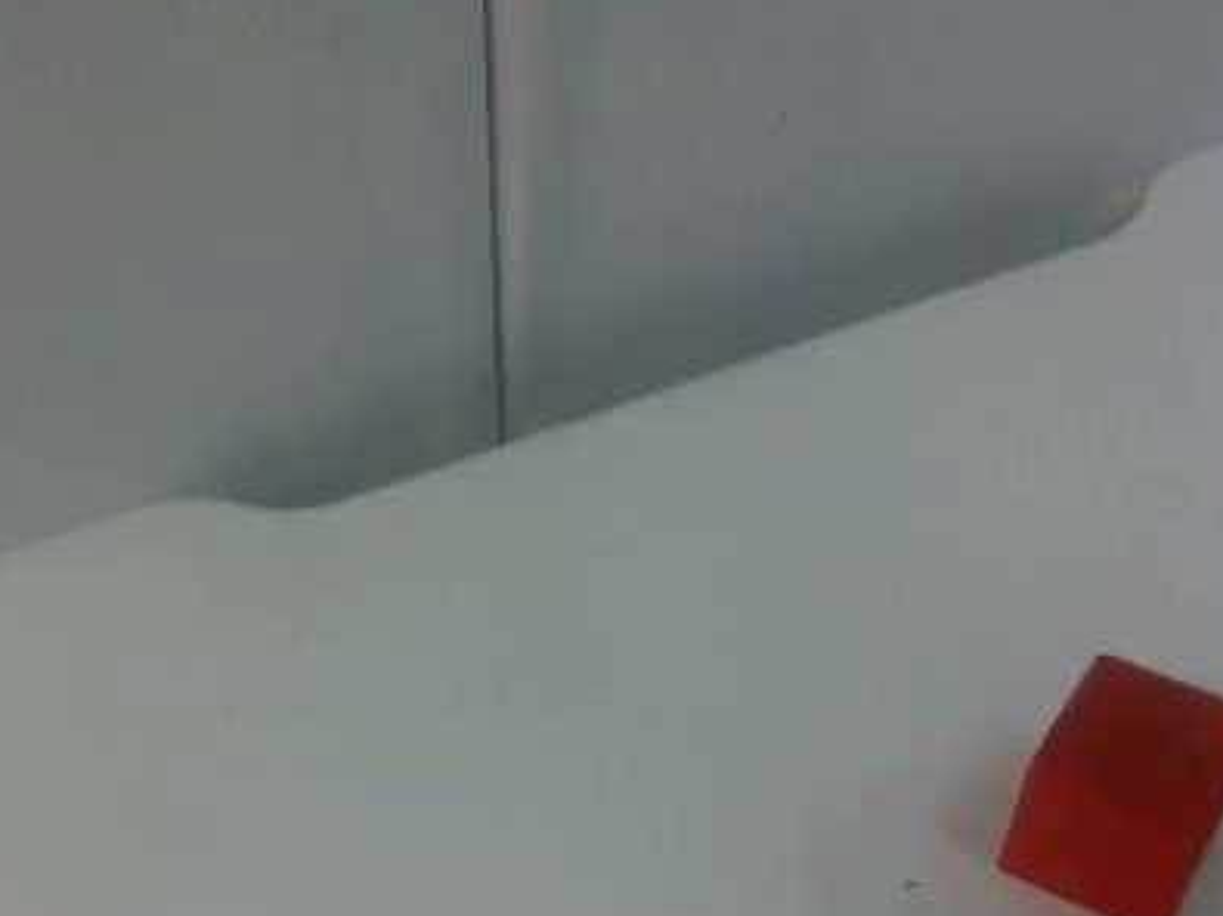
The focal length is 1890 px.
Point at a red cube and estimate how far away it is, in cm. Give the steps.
Position in the image: (1140, 765)
Edge pixels: (1075, 903), (1177, 681)
Size in the image = sqrt((1177 - 1075)^2 + (903 - 681)^2) = 244 px
Actual size: about 6.8 cm
Distance from the camera = focal length * actual size / size in the image = 1890 * 6.8 / 244 = 52.7 cm
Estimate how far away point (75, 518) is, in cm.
67.5
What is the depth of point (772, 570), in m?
0.641
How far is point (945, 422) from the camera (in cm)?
68.2
